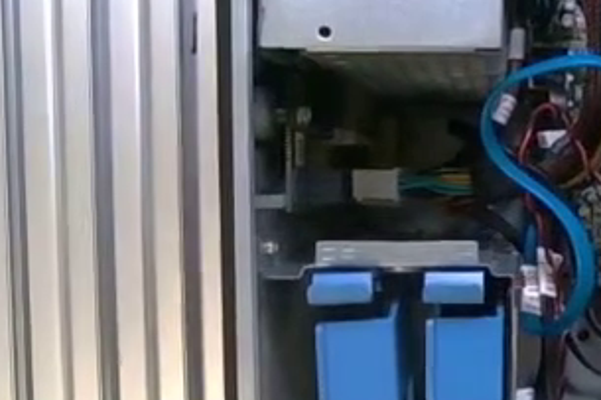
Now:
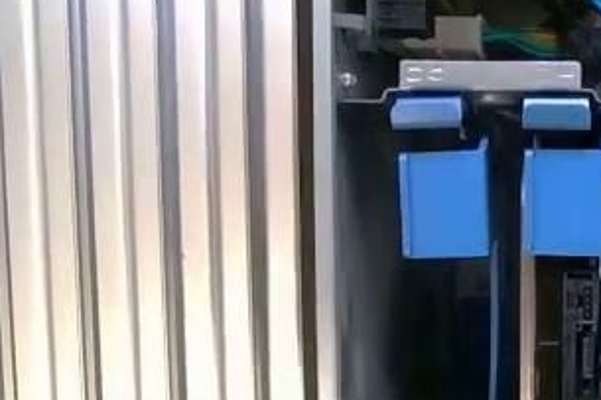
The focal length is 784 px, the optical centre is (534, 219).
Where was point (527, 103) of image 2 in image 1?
[428, 279]
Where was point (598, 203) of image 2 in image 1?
[493, 364]
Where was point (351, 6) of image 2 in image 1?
[272, 185]
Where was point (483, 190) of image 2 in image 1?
[393, 351]
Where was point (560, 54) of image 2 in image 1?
[473, 194]
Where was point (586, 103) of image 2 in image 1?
[480, 278]
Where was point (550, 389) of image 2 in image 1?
out of view
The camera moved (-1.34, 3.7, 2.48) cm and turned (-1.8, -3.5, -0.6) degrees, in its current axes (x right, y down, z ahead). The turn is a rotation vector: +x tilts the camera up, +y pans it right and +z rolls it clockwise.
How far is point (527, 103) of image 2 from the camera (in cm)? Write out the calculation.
Same point in image 1: (428, 279)
Lens distortion: small
Without the rotation = (428, 279) rotated by (1.8, 3.5, 0.6) degrees = (476, 253)
Parallax in y = 253 − 103 = 150 px
Pixels from centre = 253 − 219 = 34 px
Depth = (focal length × move down − pixels from centre × move ahead) / parallax = (784 × 3.7 − 34 × 2.48) / 150 = (2900.8 − 84.32) / 150 = 2816.48 / 150 = 18.8 cm
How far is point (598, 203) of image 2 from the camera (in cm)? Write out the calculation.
Same point in image 1: (493, 364)
Lens distortion: small
Without the rotation = (493, 364) rotated by (1.8, 3.5, 0.6) degrees = (540, 338)
Parallax in y = 338 − 203 = 135 px
Pixels from centre = 338 − 219 = 119 px
Depth = (focal length × move down − pixels from centre × move ahead) / parallax = (784 × 3.7 − 119 × 2.48) / 135 = (2900.8 − 295.12) / 135 = 2605.68 / 135 = 19.3 cm
